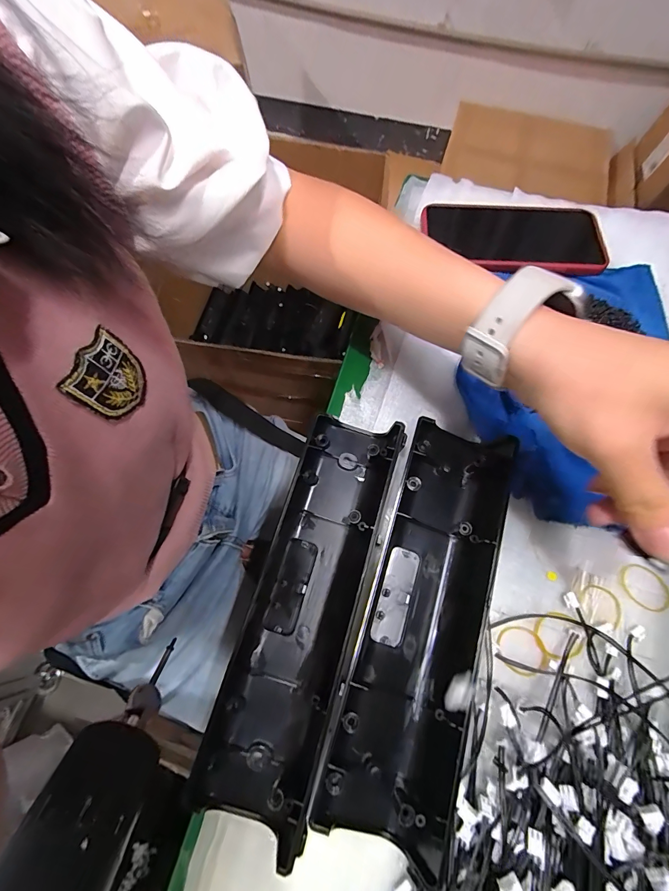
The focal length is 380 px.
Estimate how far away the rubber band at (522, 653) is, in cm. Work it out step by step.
Edge pixels: (495, 652), (543, 652)
Physical span: about 3.1 cm
Span in pixels = 543 - 495 = 48 px
Depth = focal length * physical span / span in pixels = 380 * 3.1 / 48 = 24.5 cm
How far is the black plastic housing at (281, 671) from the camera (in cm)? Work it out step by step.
Edge pixels: (393, 424), (283, 868)
Physical span: about 30.3 cm
Span in pixels = sqrt((393 - 283)^2 + (868 - 424)^2) = 457 px
Depth = focal length * physical span / span in pixels = 380 * 30.3 / 457 = 25.2 cm
